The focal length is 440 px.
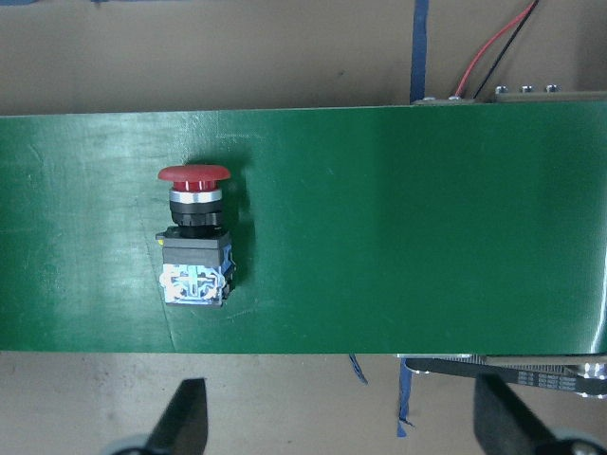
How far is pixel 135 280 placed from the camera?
0.28 m

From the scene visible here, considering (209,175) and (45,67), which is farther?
(45,67)

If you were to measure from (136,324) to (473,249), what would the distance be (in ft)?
0.71

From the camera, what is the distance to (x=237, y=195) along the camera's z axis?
270 millimetres

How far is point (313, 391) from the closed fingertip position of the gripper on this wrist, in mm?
212

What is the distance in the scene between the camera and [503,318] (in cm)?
26.7

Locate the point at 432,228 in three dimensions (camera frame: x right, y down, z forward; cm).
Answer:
(7.6, 0.1, 26.4)

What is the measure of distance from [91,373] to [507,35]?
0.41 meters

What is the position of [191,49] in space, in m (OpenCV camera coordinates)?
(-0.084, -0.130, 0.322)

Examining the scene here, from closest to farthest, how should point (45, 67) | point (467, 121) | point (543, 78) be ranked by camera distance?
point (467, 121) → point (543, 78) → point (45, 67)

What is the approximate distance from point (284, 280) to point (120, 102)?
0.612 ft

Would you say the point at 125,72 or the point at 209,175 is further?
the point at 125,72

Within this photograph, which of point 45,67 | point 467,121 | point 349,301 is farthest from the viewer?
point 45,67

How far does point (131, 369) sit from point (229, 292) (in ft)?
0.51

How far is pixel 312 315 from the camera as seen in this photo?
0.28 m

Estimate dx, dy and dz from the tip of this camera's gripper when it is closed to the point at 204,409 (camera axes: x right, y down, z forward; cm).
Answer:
(-4.5, 0.2, -1.6)

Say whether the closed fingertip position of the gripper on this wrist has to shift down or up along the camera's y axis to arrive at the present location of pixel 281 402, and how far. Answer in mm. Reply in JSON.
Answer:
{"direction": "down", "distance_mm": 86}

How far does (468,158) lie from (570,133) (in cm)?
5.8

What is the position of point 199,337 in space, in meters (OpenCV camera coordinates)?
(-0.068, 0.071, 0.282)

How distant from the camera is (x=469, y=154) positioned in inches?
10.07

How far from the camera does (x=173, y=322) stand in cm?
28.2

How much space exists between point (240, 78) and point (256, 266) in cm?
14.3

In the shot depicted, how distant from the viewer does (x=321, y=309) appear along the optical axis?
27.4 centimetres

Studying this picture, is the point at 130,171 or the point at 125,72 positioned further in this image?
the point at 125,72

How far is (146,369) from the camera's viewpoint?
14.37 inches

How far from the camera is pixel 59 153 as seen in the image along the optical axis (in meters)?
0.27

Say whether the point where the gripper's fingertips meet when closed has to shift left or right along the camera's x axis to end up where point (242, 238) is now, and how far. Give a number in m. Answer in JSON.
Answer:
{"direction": "left", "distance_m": 0.051}
